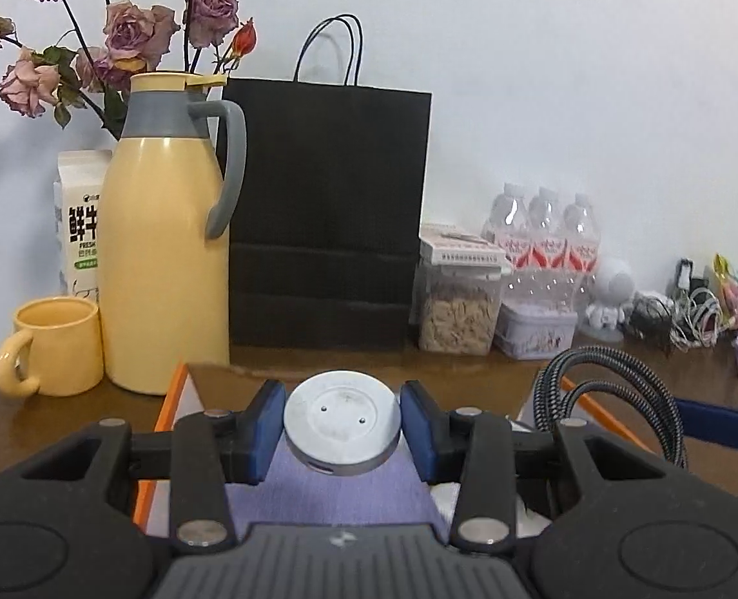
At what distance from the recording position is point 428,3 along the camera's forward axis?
0.601m

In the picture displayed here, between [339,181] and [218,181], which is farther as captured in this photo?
[339,181]

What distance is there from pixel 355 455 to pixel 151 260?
0.345 metres

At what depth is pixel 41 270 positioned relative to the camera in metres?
0.637

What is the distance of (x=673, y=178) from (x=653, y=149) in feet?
0.242

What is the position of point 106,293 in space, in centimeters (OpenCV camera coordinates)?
(-25.7, -0.4, 42.4)

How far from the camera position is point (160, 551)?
5.6 cm

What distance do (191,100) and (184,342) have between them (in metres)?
0.234

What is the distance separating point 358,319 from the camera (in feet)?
1.990

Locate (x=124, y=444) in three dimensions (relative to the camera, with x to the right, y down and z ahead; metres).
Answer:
(-0.049, 0.030, 0.085)

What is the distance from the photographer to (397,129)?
0.546m

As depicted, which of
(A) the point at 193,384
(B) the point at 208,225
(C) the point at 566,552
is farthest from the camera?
(B) the point at 208,225

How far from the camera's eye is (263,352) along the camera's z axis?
58.8cm

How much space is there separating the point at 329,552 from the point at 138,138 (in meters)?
0.436

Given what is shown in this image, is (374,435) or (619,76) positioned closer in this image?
(374,435)

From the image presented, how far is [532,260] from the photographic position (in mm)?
691

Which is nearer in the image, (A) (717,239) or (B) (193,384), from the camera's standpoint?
(B) (193,384)

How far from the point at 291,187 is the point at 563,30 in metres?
0.507

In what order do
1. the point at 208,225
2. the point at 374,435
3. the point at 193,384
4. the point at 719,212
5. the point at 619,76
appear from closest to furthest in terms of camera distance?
the point at 374,435
the point at 193,384
the point at 208,225
the point at 619,76
the point at 719,212

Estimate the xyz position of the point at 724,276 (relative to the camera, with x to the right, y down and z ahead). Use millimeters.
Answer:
(712, -35, 771)

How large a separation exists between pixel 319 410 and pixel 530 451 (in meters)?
0.072

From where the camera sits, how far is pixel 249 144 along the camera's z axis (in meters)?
0.542

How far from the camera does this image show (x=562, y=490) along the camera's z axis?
0.269 feet
